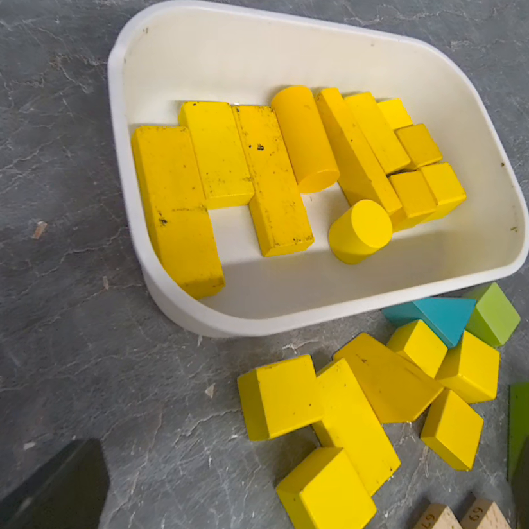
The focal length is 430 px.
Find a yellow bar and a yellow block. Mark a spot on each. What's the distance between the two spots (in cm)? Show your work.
Yellow bar: at (208, 117), depth ≈ 25.5 cm
Yellow block: at (277, 206), depth ≈ 25.0 cm
Gap in the image plane ≈ 6.4 cm
Depth gap = 25.5 − 25.0 = 0.5 cm
Distance = √(gap in the image plane² + depth gap²) = √(6.4² + 0.5²) = 6.4 cm
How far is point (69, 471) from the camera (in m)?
0.083
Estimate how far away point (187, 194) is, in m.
0.228
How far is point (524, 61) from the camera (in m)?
0.505
